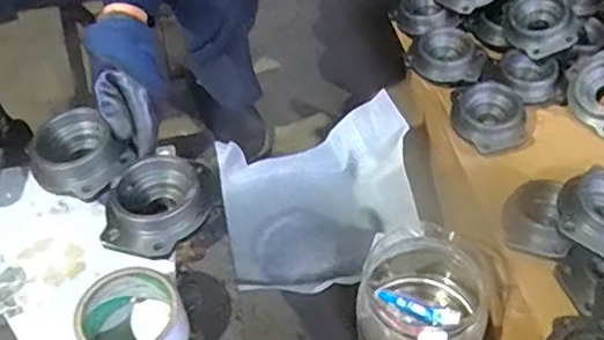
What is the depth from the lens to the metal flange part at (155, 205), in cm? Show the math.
Edge pixels: (105, 205), (210, 205)
True size across the line of sight ≈ 10.4 cm
Apparent size = 210 - 105 = 105 px
Focal length ≈ 650 px
Depth = focal length × true size / apparent size = 650 × 10.4 / 105 = 64.4 cm
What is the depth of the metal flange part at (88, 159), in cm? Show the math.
Edge pixels: (39, 185), (108, 126)
True size across the line of sight ≈ 9.6 cm
Apparent size = √((108 - 39)² + (185 - 126)²) = 91 px
Depth = focal length × true size / apparent size = 650 × 9.6 / 91 = 68.6 cm
